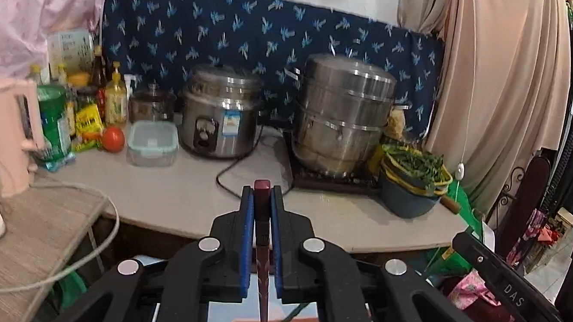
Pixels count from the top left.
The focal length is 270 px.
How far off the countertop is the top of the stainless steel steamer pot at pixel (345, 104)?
36.1 centimetres
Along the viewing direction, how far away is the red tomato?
70.1 centimetres
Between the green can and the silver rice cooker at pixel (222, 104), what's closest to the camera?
the green can
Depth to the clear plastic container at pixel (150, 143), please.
68.8 centimetres
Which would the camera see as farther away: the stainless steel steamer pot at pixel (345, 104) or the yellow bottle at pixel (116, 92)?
the yellow bottle
